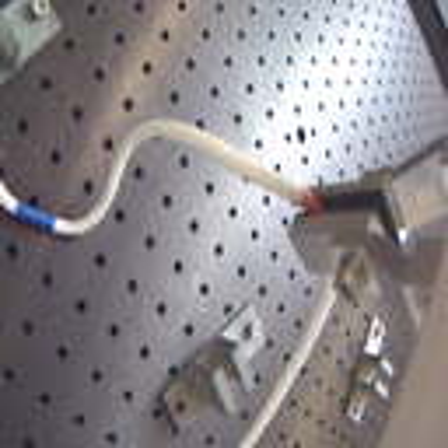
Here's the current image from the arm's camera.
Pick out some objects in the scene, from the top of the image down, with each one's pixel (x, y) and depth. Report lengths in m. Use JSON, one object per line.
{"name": "gray metal bracket", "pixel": [208, 379], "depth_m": 0.246}
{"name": "gray metal bracket", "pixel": [365, 383], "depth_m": 0.367}

